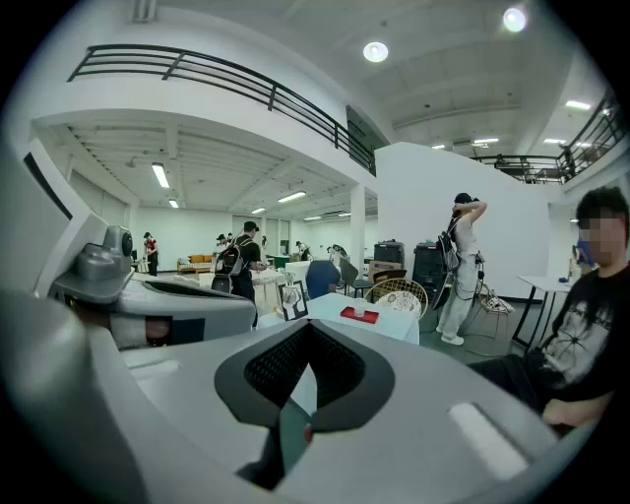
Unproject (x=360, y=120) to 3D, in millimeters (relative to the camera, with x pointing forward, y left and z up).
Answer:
(4423, -1774, 4786)

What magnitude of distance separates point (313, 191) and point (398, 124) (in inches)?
185.46

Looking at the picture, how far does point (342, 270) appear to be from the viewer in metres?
2.225

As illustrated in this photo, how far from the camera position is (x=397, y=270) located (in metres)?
1.977

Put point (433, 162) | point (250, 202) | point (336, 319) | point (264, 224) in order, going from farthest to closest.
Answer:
point (264, 224)
point (250, 202)
point (433, 162)
point (336, 319)

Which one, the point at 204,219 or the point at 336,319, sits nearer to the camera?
the point at 336,319

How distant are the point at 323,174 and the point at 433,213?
2546mm

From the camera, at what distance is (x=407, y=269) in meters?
2.976

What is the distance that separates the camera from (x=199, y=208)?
5050 millimetres

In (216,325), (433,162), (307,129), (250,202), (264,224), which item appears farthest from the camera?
(264,224)

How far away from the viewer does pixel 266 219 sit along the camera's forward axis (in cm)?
605.9

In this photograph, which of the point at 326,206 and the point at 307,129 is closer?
the point at 307,129

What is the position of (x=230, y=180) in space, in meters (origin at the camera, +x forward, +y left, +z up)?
(3.272, 2.062, 1.702)

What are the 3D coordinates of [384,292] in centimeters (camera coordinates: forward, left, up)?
(249.4, -128.8, -80.4)

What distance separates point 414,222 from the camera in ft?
9.476

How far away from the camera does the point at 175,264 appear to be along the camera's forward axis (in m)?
4.669

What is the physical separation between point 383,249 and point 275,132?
2.704 m

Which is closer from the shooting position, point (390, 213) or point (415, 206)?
point (415, 206)

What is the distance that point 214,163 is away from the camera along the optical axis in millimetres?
2382

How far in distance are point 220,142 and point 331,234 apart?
17.611 ft

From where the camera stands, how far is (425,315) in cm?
189.4

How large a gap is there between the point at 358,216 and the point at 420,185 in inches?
63.71

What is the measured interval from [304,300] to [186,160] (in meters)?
3.288
